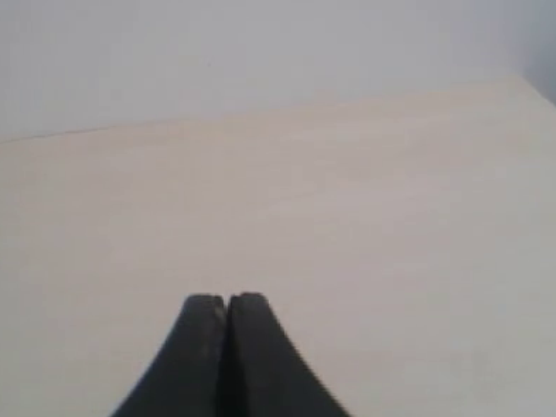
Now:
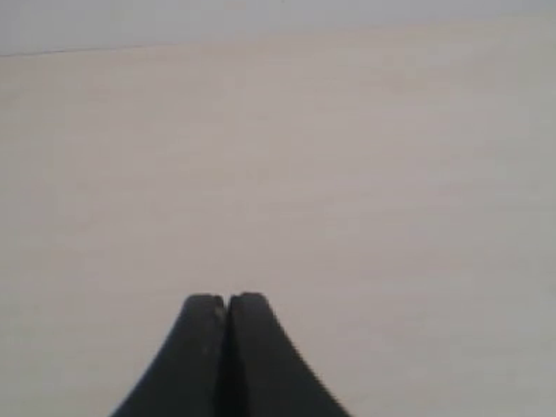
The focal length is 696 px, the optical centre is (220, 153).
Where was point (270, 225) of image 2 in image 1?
hidden
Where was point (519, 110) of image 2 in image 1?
[463, 196]
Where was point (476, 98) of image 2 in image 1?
[424, 182]
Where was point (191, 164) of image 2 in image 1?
[172, 264]
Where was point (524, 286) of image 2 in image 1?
[464, 385]
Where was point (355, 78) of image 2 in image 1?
[317, 162]
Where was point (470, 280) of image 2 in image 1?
[419, 380]
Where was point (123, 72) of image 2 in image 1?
[104, 161]
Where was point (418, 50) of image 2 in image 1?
[372, 128]
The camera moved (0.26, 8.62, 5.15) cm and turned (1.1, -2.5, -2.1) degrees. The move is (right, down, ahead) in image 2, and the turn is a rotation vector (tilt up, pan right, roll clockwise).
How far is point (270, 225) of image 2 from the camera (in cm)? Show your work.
In image 1: hidden, so can't triangulate
Depth by eye ≈ 42.3 cm
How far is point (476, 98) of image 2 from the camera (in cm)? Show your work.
In image 1: (424, 182)
Lens distortion: small
Without the rotation = (424, 182) rotated by (-1.1, 2.5, 2.1) degrees = (456, 204)
Shift in y = 204 − 98 = 106 px
Pixels from centre = 204 − 153 = 51 px
Depth = (focal length × move down − pixels from centre × move ahead) ÷ shift = (696 × 8.62 − 51 × 5.15) ÷ 106 = (5999.52 − 262.65) ÷ 106 = 5736.87 ÷ 106 = 54.1 cm
